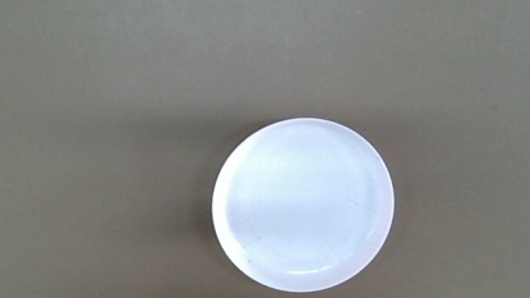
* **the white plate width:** 7.4 in
